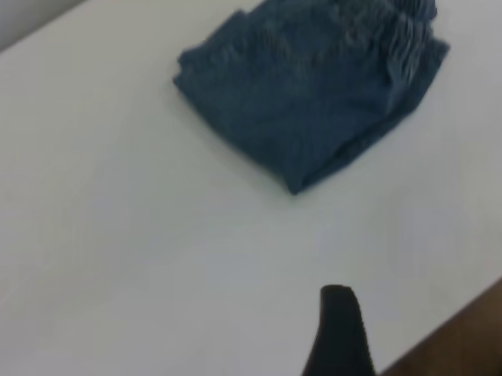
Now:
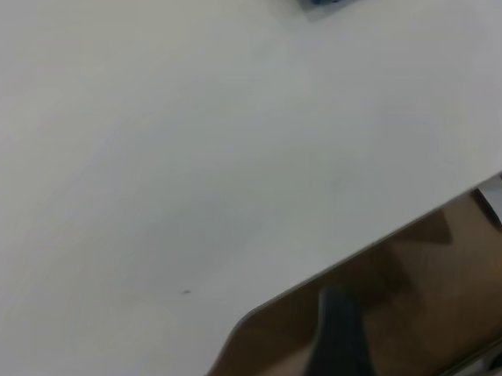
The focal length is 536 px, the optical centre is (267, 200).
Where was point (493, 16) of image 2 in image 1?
[446, 177]
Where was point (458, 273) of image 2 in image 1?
[462, 326]
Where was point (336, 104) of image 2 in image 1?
[326, 277]
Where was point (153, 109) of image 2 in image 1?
[176, 305]
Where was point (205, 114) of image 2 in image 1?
[219, 302]
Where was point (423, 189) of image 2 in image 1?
[408, 349]
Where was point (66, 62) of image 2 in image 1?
[99, 272]
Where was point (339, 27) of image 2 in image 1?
[319, 205]
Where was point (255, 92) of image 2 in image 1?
[258, 275]
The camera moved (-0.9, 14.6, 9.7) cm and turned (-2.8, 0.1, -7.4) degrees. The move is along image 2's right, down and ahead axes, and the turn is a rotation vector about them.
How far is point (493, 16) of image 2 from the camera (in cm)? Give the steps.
In image 1: (446, 177)
Lens distortion: small
Corrected for the turn = (446, 177) rotated by (2.8, -0.1, 7.4) degrees = (449, 174)
Parallax in y = 174 - 16 = 158 px
Pixels from centre = 174 - 200 = -26 px
Depth = (focal length * move down - pixels from centre * move ahead) / parallax = (536 * 14.6 - (-26) * 9.7) / 158 = (7825.6 - (-252.2)) / 158 = 8077.8 / 158 = 51.1 cm
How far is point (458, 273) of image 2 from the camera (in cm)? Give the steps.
In image 1: (462, 326)
Lens distortion: small
Corrected for the turn = (462, 326) rotated by (2.8, -0.1, 7.4) degrees = (443, 322)
Parallax in y = 322 - 273 = 49 px
Pixels from centre = 322 - 200 = 122 px
Depth = (focal length * move down - pixels from centre * move ahead) / parallax = (536 * 14.6 - 122 * 9.7) / 49 = (7825.6 - 1183.4) / 49 = 6642.2 / 49 = 135.6 cm
